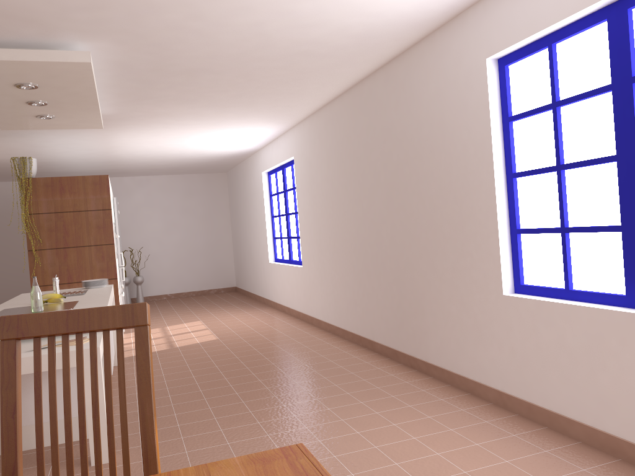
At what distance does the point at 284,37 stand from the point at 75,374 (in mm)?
2556

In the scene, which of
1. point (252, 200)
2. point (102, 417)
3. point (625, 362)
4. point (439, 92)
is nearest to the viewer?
point (625, 362)

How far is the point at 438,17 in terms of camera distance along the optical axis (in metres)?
3.55

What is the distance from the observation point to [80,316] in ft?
4.29

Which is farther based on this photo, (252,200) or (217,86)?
(252,200)

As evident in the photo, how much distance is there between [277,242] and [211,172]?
10.7 feet

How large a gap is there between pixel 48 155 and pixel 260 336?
406 cm

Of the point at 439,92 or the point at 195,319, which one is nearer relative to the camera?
the point at 439,92

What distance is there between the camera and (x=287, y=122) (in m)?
6.63

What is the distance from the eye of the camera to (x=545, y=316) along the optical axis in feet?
9.90

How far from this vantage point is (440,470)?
2632 mm

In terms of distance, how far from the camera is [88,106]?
15.0 feet

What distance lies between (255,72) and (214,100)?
0.93 metres

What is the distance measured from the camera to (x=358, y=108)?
5084mm

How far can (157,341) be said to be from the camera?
6.58 m

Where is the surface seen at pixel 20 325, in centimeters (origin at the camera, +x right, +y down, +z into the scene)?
(-69, 20, 128)

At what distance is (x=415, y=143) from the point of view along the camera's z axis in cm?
418

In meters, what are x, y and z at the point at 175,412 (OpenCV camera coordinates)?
(-0.99, 1.22, 3.83)

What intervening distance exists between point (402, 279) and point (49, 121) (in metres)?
3.46

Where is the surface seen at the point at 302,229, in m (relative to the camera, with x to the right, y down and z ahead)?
(-0.18, -0.11, 6.95)

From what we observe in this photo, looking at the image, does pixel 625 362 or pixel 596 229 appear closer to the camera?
pixel 625 362

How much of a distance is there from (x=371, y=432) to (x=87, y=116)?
3.69 meters

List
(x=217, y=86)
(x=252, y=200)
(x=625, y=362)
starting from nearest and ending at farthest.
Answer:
1. (x=625, y=362)
2. (x=217, y=86)
3. (x=252, y=200)
